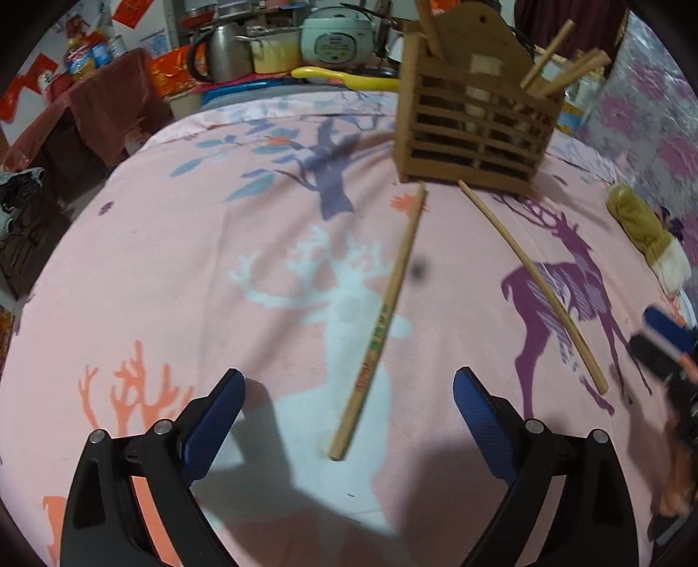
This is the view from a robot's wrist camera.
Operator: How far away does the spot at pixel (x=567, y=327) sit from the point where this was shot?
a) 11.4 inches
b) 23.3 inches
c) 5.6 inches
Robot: c) 5.6 inches
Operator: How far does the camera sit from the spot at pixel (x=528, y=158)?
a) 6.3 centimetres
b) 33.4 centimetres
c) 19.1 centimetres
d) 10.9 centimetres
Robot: c) 19.1 centimetres
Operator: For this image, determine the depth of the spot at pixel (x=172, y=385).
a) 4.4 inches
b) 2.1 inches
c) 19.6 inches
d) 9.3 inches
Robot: a) 4.4 inches
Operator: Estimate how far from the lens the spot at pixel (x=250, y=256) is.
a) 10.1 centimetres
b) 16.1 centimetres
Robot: b) 16.1 centimetres
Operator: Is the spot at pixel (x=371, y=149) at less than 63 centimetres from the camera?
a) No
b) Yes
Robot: b) Yes
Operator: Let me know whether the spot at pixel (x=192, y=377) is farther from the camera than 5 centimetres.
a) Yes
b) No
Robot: a) Yes
